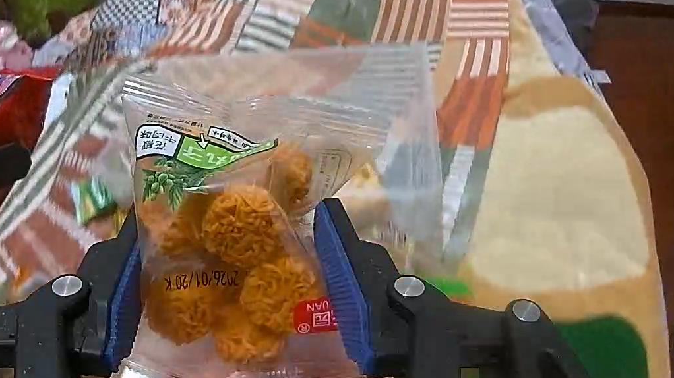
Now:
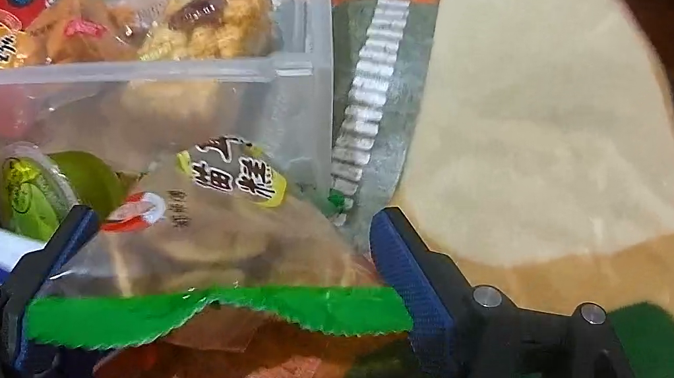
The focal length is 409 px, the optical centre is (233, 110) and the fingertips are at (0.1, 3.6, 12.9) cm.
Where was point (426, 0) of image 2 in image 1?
[485, 146]
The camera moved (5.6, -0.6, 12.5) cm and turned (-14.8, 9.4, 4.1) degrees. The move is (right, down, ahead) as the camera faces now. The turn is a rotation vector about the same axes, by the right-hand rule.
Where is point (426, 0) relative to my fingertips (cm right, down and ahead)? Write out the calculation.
In image 1: (485, 146)
Lens distortion: too large to triangulate
Estimated depth ≈ 17.8 cm
Right of the camera ≈ 9.4 cm
Down from the camera ≈ -5.4 cm
Offset = (right, down, depth) − fingertips = (9.4, -5.4, 17.8) − (0.1, 3.6, 12.9) = (9.3, -9.0, 4.9) cm
Between the fingers? no
